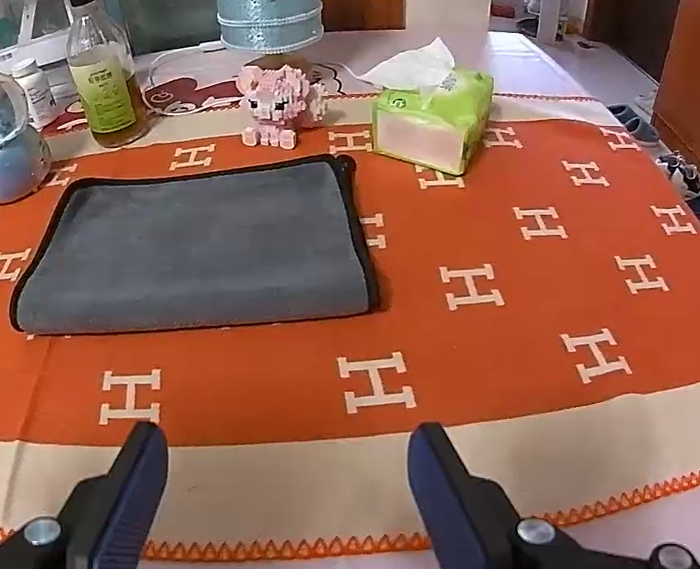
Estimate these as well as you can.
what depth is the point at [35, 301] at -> About 34.8cm.
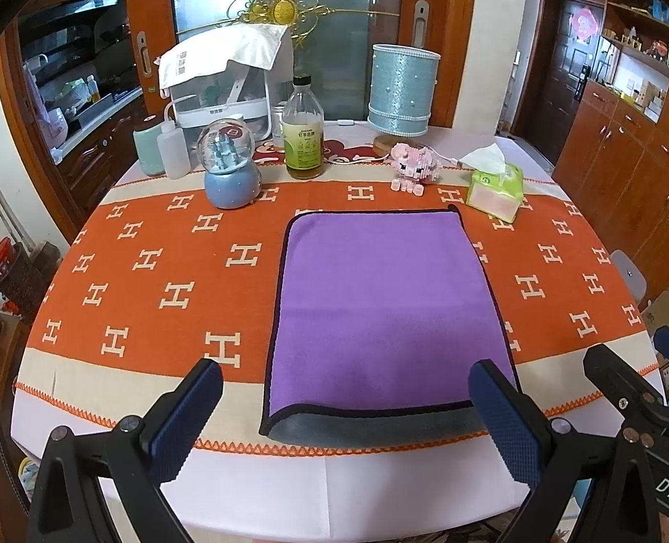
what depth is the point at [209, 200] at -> About 50.5cm.
